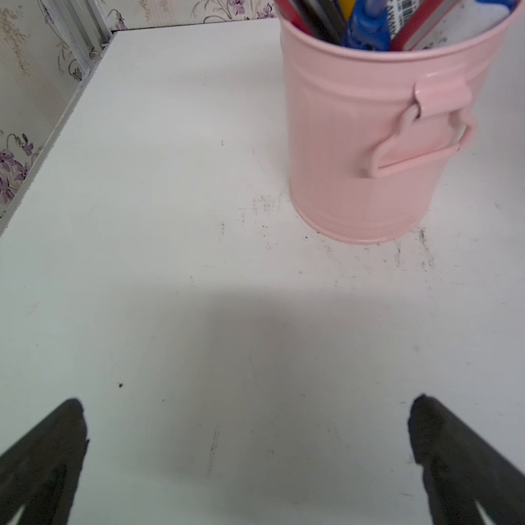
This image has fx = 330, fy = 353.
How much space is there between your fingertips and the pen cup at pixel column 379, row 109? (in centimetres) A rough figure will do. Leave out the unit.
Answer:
10
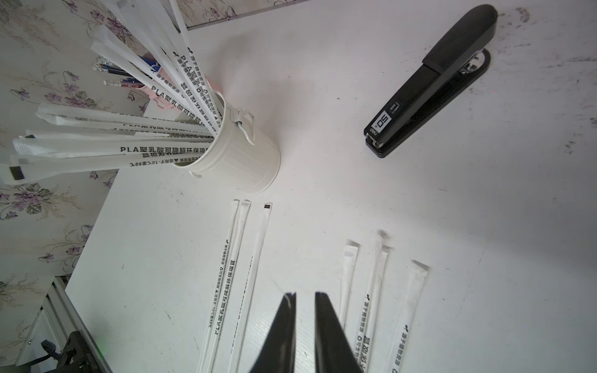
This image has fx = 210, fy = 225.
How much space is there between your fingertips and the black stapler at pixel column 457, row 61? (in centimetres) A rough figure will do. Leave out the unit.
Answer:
24
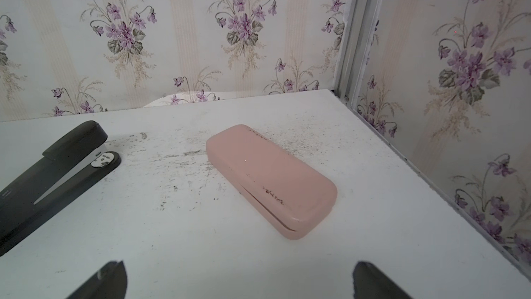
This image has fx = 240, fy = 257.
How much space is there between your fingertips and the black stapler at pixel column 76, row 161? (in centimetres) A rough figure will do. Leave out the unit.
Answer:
26
